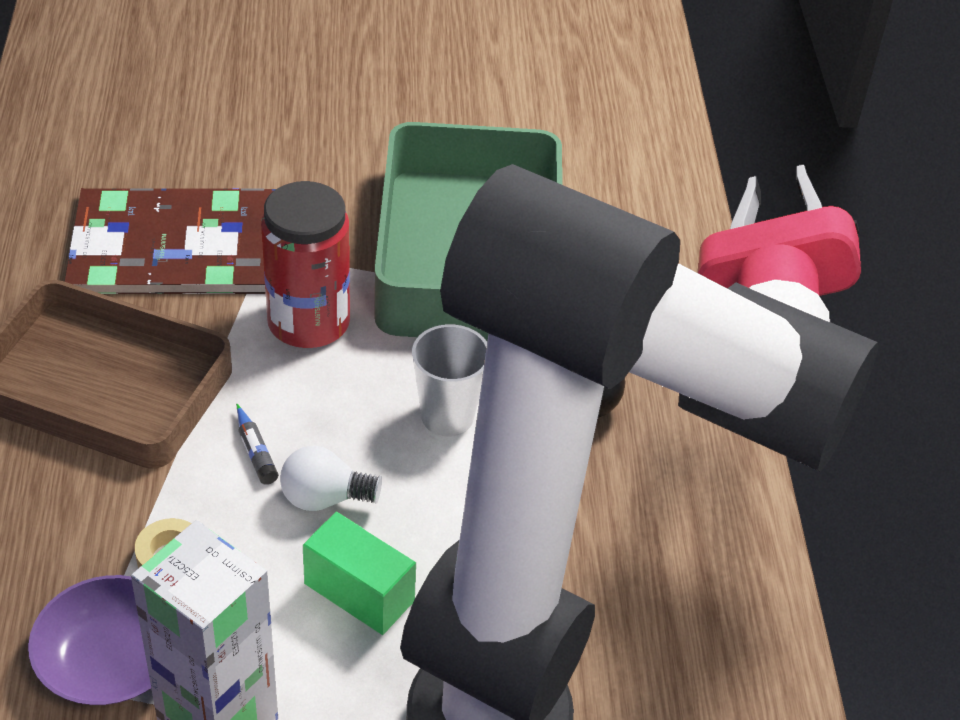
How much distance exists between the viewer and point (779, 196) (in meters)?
3.186

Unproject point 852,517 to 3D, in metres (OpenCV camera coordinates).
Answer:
(0.614, 0.260, 2.634)

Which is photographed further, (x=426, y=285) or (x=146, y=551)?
(x=426, y=285)

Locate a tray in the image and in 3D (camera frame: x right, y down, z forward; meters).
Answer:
(108, 372), at (-0.348, 0.012, 1.496)

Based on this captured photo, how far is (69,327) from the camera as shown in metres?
1.533

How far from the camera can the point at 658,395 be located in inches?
59.72

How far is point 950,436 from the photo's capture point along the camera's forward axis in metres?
2.769

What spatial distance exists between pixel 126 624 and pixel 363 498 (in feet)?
0.735

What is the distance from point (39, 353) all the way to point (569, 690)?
610 millimetres

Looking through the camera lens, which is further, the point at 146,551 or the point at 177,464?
the point at 177,464

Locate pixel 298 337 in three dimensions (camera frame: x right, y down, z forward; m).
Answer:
(-0.172, -0.021, 1.517)

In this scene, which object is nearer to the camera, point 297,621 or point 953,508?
point 297,621

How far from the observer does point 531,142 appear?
66.26 inches

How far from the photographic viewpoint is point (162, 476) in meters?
1.419

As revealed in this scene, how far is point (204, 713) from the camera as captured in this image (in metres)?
1.169

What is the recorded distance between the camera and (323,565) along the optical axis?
4.281 ft

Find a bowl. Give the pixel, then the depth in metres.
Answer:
(91,643), 1.292 metres

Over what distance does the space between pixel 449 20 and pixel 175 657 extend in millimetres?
1011

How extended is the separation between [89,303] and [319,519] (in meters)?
0.334
